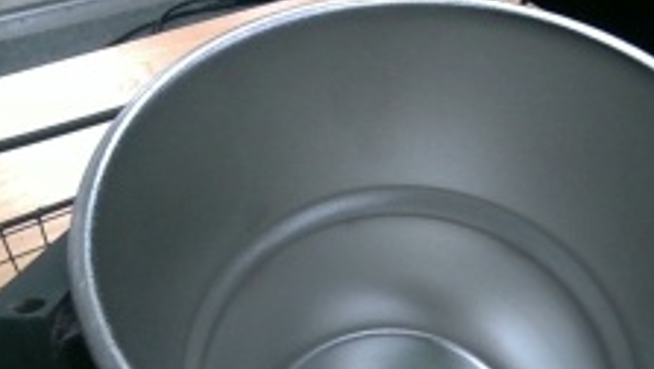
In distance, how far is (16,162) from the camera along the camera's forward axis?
0.368 metres

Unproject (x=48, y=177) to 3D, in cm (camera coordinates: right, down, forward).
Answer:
(-15.2, -0.3, 36.0)

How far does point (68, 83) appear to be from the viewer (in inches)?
16.83

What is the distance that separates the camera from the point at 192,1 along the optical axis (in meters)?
1.874

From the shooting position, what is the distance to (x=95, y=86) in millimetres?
427

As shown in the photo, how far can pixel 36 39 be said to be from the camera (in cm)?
167.8

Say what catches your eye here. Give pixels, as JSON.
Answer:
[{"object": "steel cup", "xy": [438, 253]}]

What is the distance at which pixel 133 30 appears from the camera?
1.747 m

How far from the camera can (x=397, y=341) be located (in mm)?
127

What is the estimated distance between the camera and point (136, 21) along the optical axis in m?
1.778
